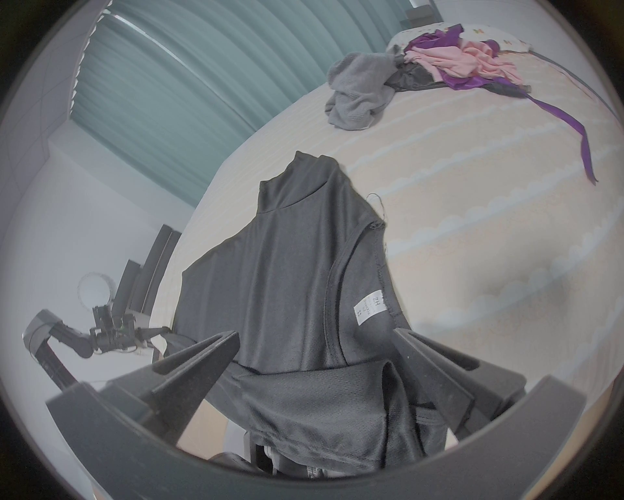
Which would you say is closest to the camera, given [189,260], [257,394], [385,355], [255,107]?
[385,355]

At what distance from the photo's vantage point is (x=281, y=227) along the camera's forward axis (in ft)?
0.868

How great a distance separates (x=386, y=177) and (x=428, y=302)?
158mm

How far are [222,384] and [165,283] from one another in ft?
2.524

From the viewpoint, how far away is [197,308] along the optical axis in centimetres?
33.2

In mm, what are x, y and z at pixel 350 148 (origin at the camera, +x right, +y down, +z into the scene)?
(69, -179, 268)

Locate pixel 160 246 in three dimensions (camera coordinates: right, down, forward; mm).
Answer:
(-1967, -41, 1732)

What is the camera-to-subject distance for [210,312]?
0.291 meters

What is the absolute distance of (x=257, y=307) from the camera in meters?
0.215

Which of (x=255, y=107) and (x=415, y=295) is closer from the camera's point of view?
(x=415, y=295)

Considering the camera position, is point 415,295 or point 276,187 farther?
point 276,187

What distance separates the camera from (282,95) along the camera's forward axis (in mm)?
1074

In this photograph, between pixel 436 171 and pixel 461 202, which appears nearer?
pixel 461 202

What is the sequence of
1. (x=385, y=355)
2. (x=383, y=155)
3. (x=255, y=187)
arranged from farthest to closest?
1. (x=255, y=187)
2. (x=383, y=155)
3. (x=385, y=355)

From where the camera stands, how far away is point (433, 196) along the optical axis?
0.149 m

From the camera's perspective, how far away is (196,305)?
343mm

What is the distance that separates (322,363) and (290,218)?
0.202 m

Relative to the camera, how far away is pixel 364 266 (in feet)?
0.526

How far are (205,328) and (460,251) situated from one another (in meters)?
0.403

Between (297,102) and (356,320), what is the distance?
123.5cm

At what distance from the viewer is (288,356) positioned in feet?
0.517

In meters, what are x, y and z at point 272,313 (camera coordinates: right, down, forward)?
(-0.048, 0.078, 0.198)

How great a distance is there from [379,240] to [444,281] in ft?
0.239
